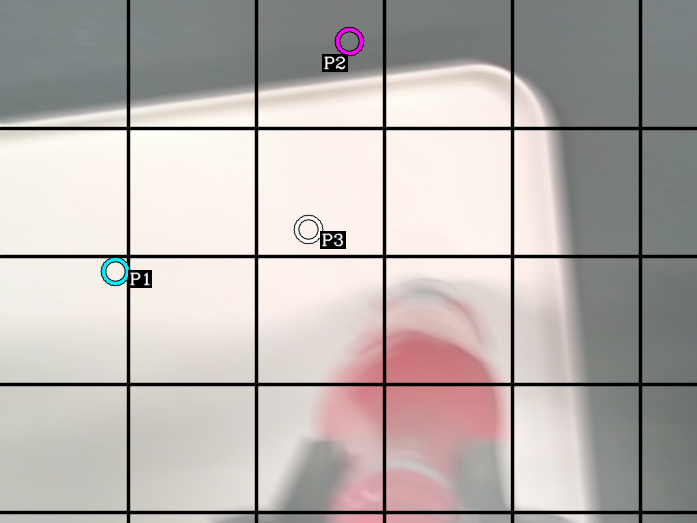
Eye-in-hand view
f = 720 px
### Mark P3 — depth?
Depth: 0.304 meters.

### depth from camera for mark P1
It's 0.317 meters away.

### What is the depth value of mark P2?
Roughly 0.292 meters.

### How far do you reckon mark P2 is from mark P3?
They're about 0.079 meters apart.

